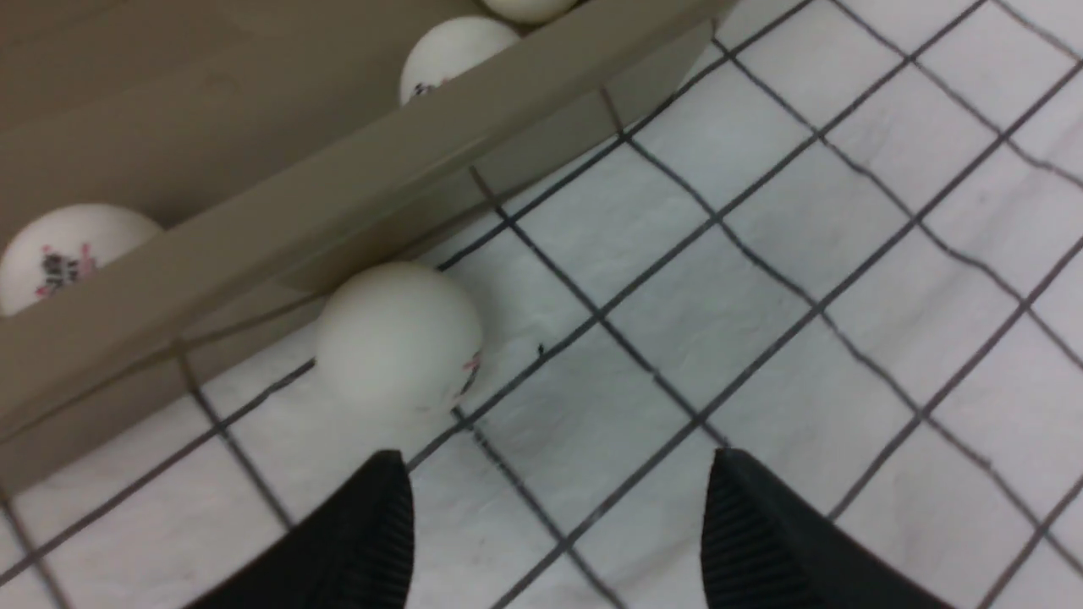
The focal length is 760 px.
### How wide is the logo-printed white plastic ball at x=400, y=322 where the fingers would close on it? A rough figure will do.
0.04 metres

